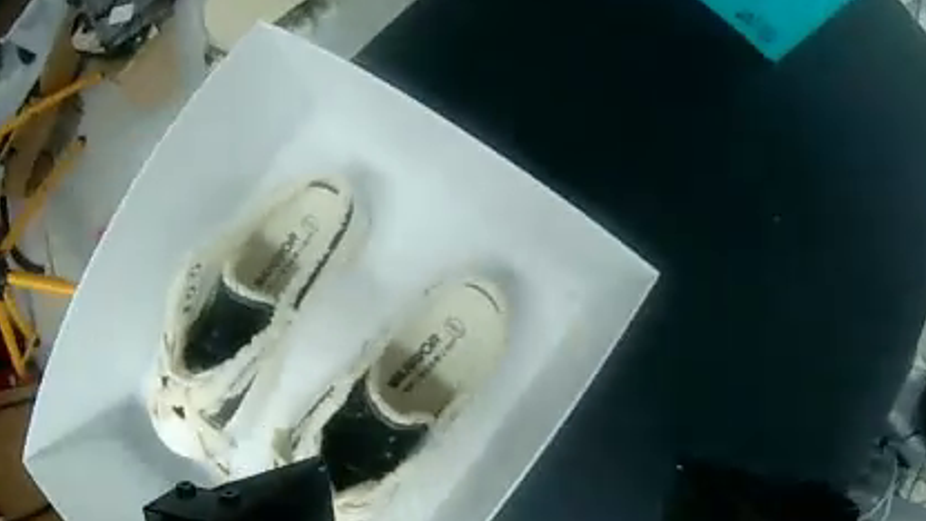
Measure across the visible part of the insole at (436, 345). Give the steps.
True span ≈ 6.8 cm
Opposite edges: (409, 320), (478, 384)
Apparent span = √((478 - 409)² + (384 - 320)²) = 94 px
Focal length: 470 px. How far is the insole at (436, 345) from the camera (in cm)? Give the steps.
Distance from the camera = focal length × true span / apparent span = 470 × 6.8 / 94 = 34.0 cm
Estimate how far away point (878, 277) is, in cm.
40.8
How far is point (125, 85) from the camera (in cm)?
99.8
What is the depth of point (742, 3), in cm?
36.4
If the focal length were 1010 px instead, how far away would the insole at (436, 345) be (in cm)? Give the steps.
Distance from the camera = focal length × true span / apparent span = 1010 × 6.8 / 94 = 73.1 cm
